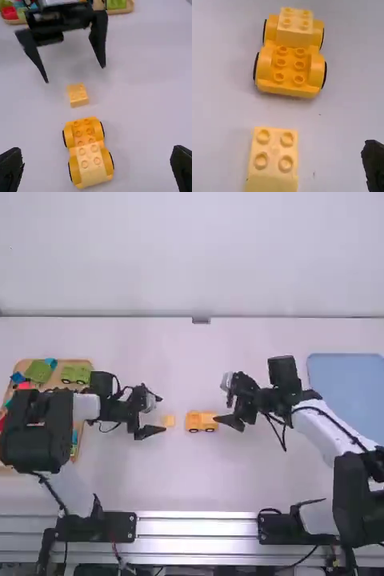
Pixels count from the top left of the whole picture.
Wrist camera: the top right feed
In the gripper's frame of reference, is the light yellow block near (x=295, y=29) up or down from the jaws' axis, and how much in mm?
34 up
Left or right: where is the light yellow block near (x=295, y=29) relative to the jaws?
right
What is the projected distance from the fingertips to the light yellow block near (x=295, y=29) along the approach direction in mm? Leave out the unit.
108
